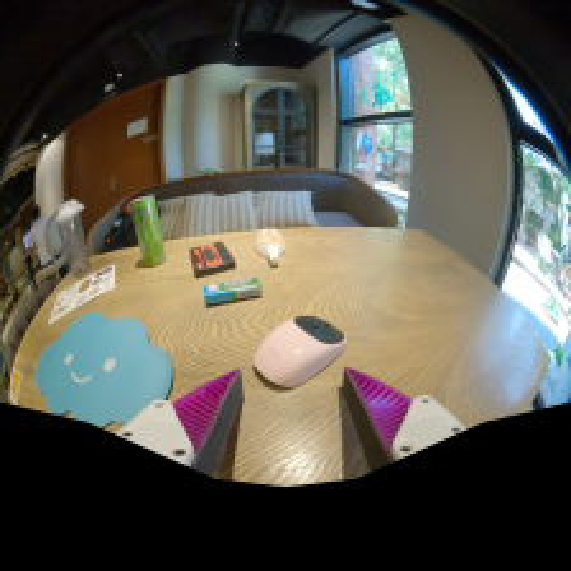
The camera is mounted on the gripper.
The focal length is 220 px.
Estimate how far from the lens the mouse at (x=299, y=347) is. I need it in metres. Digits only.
0.208
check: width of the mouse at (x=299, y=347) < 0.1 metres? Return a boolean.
true
